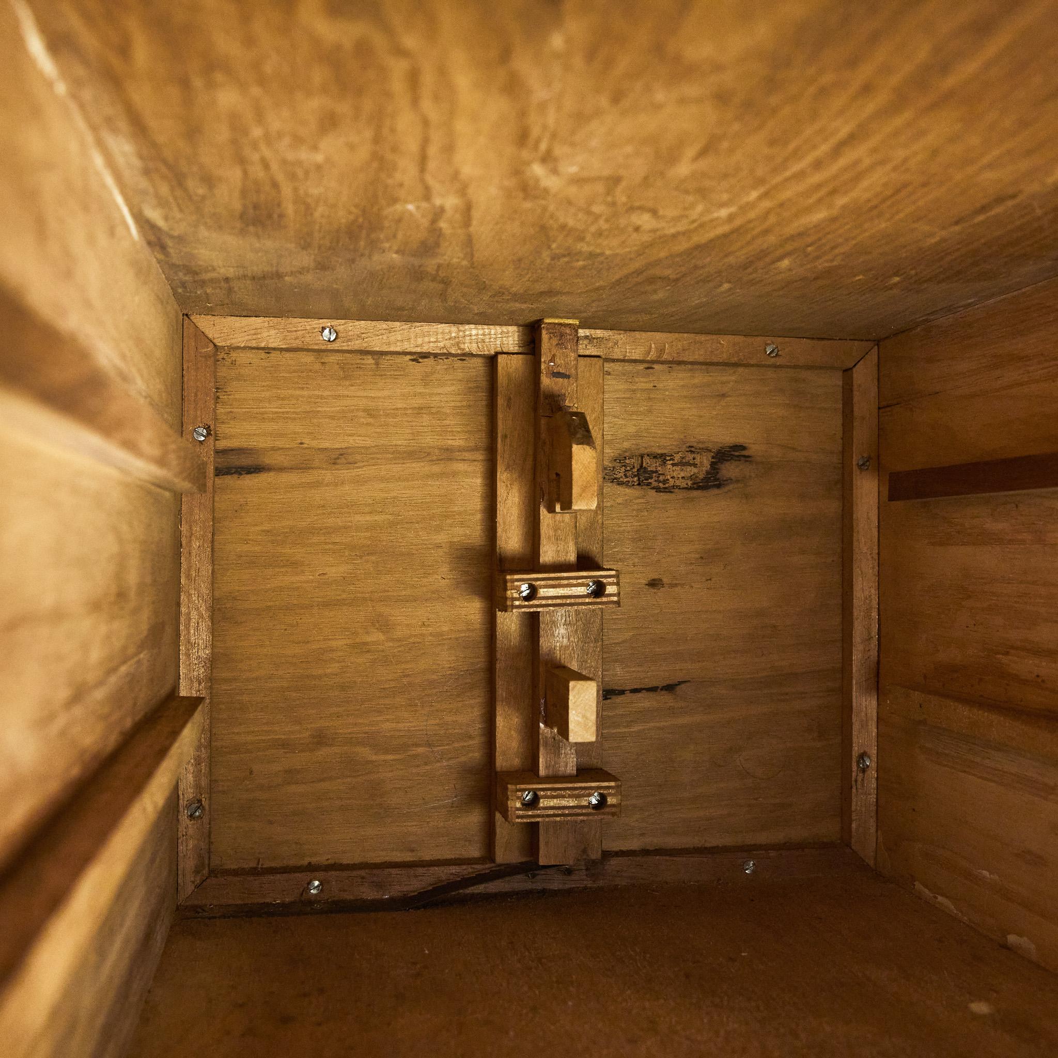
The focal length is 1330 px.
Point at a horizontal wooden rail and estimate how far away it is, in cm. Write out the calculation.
Position in the image: (502, 876)
Edge pixels: (180, 908), (857, 860)
Size in the image = sqrt((857 - 180)^2 + (908 - 860)^2) = 679 px
True size: about 33.7 cm
Depth = focal length * true size / size in the image = 1330 * 33.7 / 679 = 66.0 cm
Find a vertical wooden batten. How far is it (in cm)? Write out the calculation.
Position in the image: (198, 608)
Edge pixels: (181, 900), (198, 329)
Size in the image = sqrt((198 - 181)^2 + (900 - 329)^2) = 571 px
True size: about 27.5 cm
Depth = focal length * true size / size in the image = 1330 * 27.5 / 571 = 64.1 cm
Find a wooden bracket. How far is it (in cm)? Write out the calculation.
Position in the image: (548, 590)
Edge pixels: (548, 320), (548, 861)
Size in the image = 861 - 320 = 541 px
True size: about 26.9 cm
Depth = focal length * true size / size in the image = 1330 * 26.9 / 541 = 66.1 cm
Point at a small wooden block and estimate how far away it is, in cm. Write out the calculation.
Position in the image: (558, 796)
Edge pixels: (496, 798), (620, 794)
Size in the image = sqrt((620 - 496)^2 + (798 - 794)^2) = 124 px
True size: about 6.0 cm
Depth = focal length * true size / size in the image = 1330 * 6.0 / 124 = 64.4 cm
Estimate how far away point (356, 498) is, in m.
0.66
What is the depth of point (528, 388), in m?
0.67
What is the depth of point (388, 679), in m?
0.67
